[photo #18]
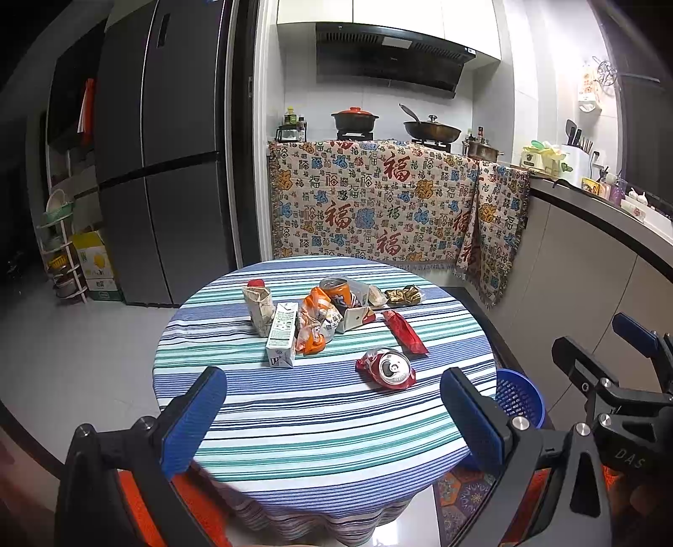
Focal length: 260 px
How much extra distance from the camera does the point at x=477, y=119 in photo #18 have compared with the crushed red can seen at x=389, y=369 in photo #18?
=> about 93.9 centimetres
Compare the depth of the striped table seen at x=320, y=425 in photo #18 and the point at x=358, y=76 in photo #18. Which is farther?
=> the point at x=358, y=76 in photo #18
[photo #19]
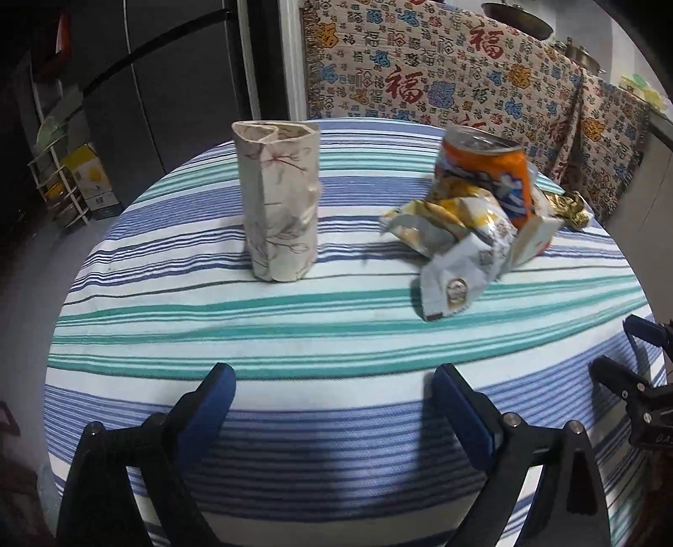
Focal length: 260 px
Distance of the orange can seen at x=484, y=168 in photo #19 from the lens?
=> about 11.5 centimetres
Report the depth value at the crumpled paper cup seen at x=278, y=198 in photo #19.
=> about 10.3 centimetres
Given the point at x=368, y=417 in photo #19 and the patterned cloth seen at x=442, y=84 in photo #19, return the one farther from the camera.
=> the patterned cloth seen at x=442, y=84 in photo #19
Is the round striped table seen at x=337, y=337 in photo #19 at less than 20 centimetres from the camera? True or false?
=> true
